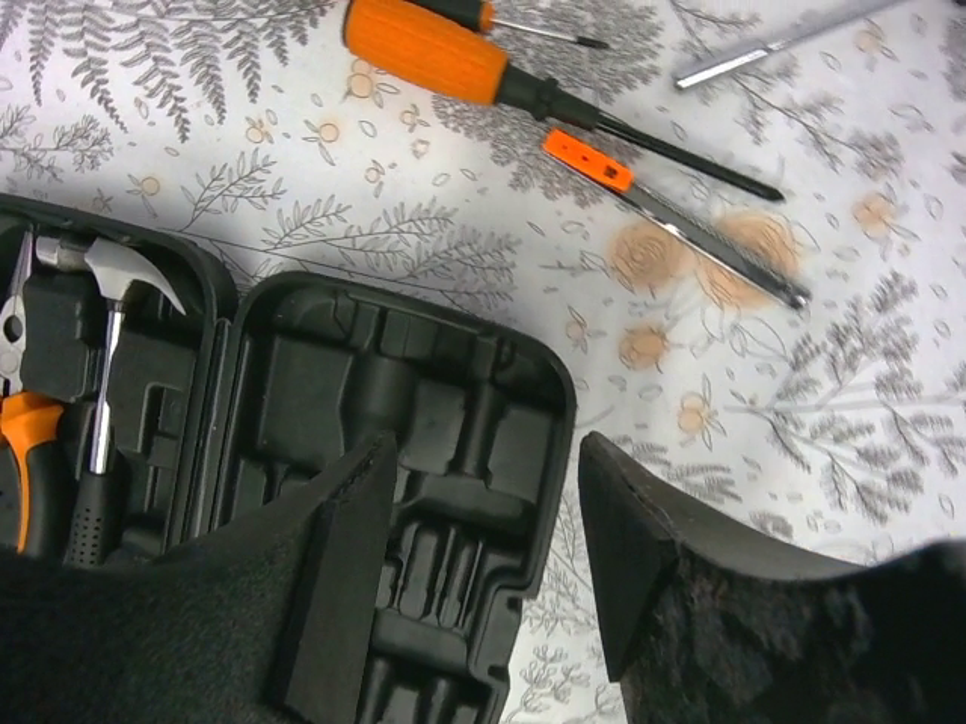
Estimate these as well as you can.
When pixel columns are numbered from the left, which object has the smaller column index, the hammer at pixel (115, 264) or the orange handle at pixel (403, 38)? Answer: The hammer
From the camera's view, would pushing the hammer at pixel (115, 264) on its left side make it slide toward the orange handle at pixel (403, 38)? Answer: Yes
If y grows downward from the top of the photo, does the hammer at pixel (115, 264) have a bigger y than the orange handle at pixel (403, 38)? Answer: Yes
